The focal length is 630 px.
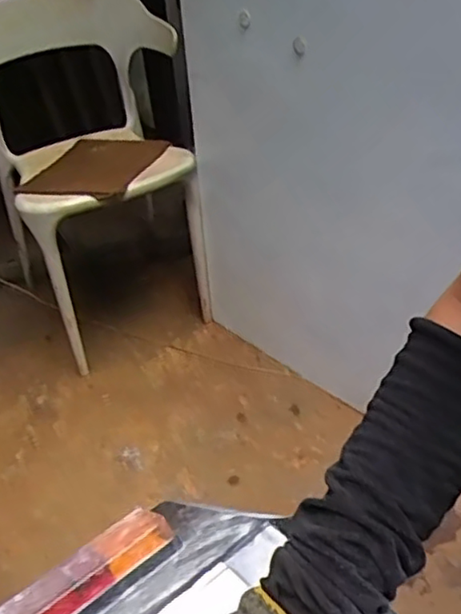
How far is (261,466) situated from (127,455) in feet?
0.962

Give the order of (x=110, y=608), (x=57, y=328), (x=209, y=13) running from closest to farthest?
(x=110, y=608) → (x=209, y=13) → (x=57, y=328)

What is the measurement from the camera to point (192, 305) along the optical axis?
2069 millimetres

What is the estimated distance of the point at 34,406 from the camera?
1.462 m

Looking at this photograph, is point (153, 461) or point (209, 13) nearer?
point (209, 13)

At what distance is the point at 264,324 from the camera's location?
1.678 metres

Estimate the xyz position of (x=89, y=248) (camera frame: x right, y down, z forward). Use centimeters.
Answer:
(-38.9, -16.1, 175.2)

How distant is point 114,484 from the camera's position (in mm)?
1275

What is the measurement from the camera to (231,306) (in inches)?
64.06

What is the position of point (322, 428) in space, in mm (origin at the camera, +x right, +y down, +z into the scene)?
(186, 247, 1282)

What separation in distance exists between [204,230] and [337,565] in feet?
3.978

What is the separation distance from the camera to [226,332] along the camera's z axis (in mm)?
1654

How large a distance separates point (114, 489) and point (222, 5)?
92.8cm

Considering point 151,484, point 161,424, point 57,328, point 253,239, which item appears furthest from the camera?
point 57,328

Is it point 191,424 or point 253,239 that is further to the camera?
point 253,239

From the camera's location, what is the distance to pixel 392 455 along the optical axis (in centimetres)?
36.3

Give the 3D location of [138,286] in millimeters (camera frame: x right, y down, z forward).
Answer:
(-278, -61, 1924)

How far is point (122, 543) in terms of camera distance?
0.496m

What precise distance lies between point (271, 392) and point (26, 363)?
0.627 meters

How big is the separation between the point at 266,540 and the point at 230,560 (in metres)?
0.029

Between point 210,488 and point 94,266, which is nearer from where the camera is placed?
point 210,488

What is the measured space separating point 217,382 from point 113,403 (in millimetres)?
245

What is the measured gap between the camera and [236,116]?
1.323 meters
